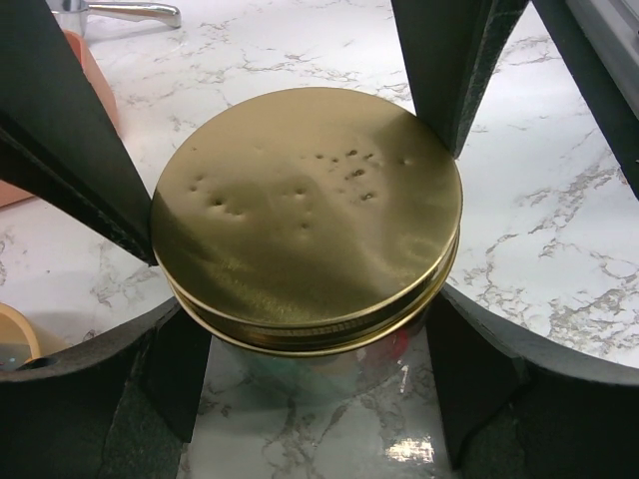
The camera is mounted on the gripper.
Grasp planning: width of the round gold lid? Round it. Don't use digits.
eight centimetres
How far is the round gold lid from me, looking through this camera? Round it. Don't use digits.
ten centimetres
